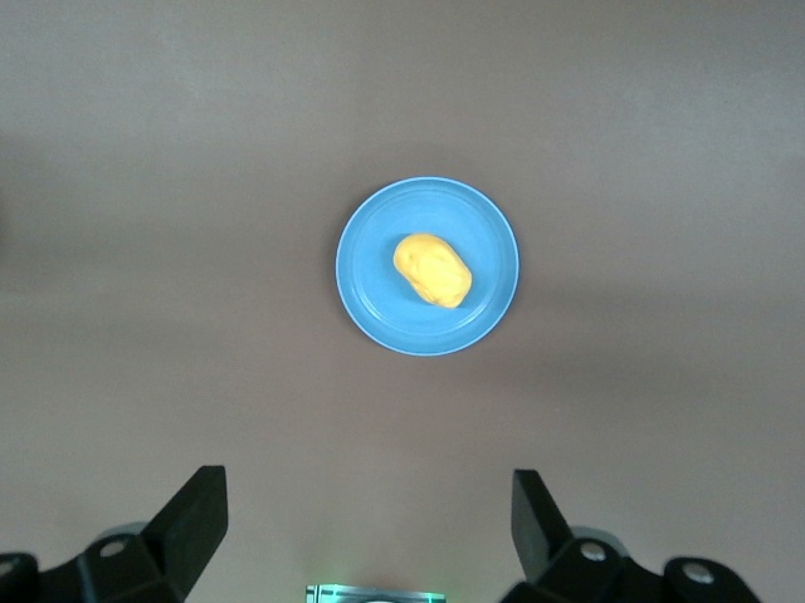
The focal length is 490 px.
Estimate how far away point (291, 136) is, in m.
0.515
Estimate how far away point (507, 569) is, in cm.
66.3
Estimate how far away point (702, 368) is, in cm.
58.5
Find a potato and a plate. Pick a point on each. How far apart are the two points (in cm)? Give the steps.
Potato: at (425, 260), depth ≈ 49.9 cm
Plate: at (445, 207), depth ≈ 52.6 cm
Difference across the image ≈ 6.4 cm
Depth difference = 52.6 − 49.9 = 2.7 cm
Total distance = √(difference across the image² + depth difference²) = √(6.4² + 2.7²) = 6.9 cm
